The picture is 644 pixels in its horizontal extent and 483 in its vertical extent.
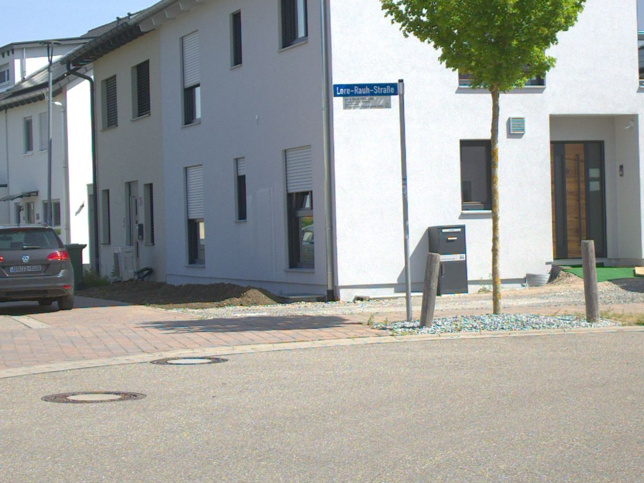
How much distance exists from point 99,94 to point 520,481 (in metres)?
43.5

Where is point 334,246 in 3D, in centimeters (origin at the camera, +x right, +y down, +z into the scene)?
(21, 7, 2770)

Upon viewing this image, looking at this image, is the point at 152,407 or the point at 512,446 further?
the point at 152,407

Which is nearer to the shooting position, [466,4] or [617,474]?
[617,474]

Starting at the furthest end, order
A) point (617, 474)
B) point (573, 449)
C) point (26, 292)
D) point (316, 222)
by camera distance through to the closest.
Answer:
1. point (316, 222)
2. point (26, 292)
3. point (573, 449)
4. point (617, 474)

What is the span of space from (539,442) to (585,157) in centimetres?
1889

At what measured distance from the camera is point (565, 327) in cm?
1920

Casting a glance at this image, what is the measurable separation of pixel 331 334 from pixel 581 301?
618 cm

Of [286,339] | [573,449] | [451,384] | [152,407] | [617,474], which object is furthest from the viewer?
[286,339]

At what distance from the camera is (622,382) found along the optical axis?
1436 centimetres

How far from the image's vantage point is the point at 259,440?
11.0 m

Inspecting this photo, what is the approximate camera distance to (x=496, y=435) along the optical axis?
36.3 feet

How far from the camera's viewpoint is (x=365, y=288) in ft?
88.6

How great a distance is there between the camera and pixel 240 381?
14.7 metres

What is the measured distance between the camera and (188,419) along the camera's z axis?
40.1 feet

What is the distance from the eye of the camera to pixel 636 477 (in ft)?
31.1

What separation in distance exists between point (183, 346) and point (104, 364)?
1475mm

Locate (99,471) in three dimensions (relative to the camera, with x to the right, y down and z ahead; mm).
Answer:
(-1312, 1344, 9764)

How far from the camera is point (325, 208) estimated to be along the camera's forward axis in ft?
93.5

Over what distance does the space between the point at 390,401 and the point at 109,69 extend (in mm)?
39846

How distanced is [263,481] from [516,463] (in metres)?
1.61

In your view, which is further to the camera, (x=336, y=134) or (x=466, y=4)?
(x=336, y=134)

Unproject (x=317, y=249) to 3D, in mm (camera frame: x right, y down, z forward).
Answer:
(-84, 132, 29645)
